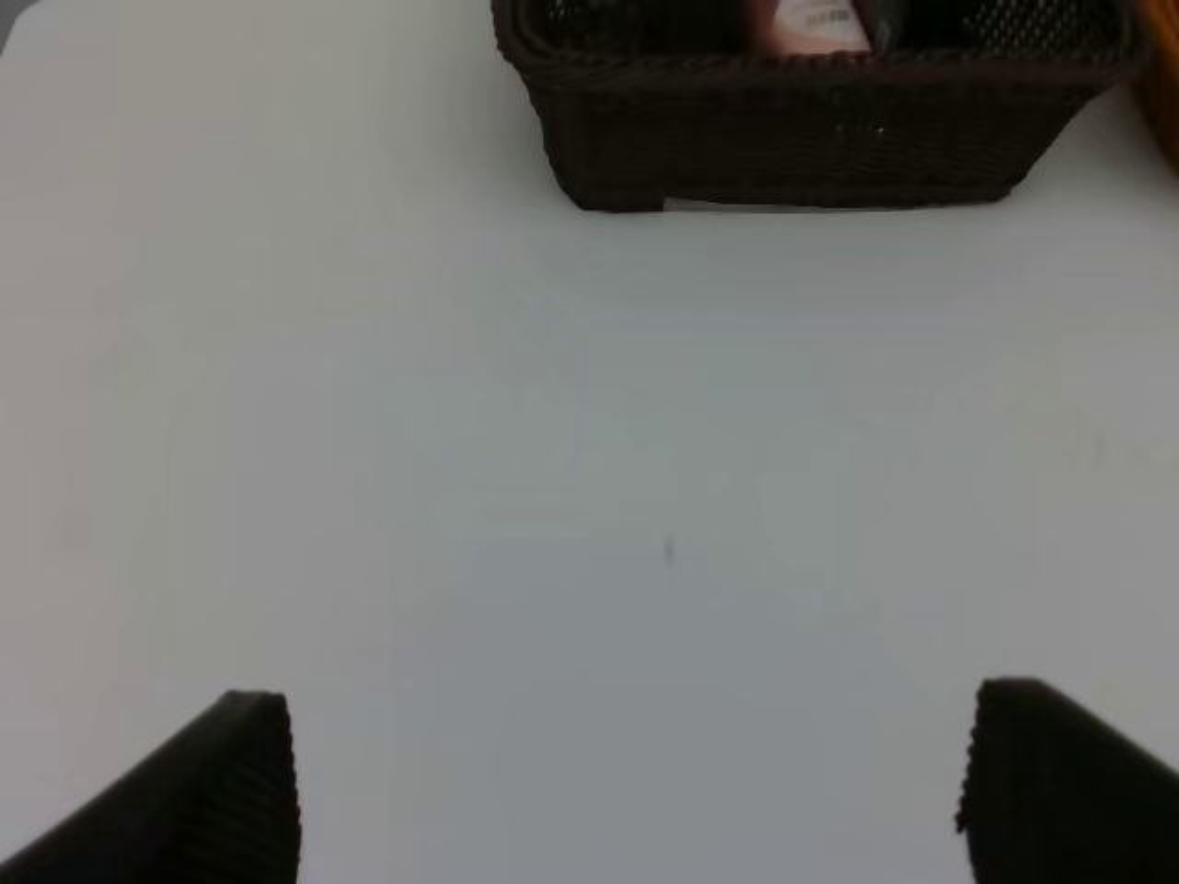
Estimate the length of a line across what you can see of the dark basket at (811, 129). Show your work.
Physical span ≈ 25.3 cm
Edges: (533, 106), (1082, 106)
Span in pixels = 1082 - 533 = 549 px
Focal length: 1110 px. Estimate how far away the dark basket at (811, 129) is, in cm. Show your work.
Distance = focal length * physical span / span in pixels = 1110 * 25.3 / 549 = 51.2 cm
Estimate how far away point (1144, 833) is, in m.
0.09
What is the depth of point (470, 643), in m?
0.43
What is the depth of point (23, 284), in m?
0.52
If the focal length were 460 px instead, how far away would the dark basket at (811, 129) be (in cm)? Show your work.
Distance = focal length * physical span / span in pixels = 460 * 25.3 / 549 = 21.2 cm
